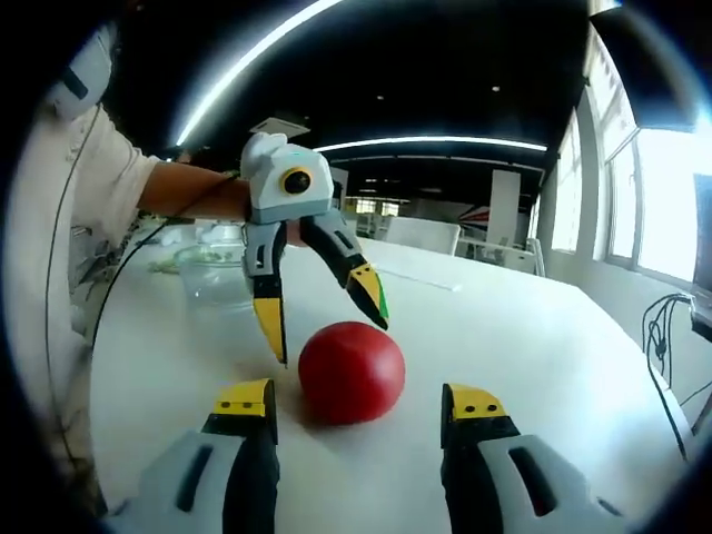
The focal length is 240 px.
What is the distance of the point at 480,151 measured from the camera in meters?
3.930

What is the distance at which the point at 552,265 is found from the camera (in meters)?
2.630

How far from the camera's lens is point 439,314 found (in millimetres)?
336

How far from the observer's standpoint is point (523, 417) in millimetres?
127

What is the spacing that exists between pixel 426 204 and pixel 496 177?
1836 millimetres

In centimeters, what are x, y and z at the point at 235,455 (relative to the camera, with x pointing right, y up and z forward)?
(-3.7, -5.1, 4.4)

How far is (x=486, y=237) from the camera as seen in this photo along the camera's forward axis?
4735 millimetres

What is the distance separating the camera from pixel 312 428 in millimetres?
119

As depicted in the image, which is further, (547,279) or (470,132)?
(470,132)

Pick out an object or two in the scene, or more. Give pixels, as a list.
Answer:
- clear glass food storage container (217,273)

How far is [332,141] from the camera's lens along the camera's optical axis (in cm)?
442.6

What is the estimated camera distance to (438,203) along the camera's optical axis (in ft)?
16.972

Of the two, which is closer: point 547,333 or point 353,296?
point 353,296

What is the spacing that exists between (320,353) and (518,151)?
4985mm

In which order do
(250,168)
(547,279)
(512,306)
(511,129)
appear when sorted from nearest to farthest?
(250,168), (512,306), (547,279), (511,129)

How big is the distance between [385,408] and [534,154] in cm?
503.5

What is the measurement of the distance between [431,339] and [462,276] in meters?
0.422

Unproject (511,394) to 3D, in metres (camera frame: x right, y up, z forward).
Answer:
(0.125, -0.103, 0.157)
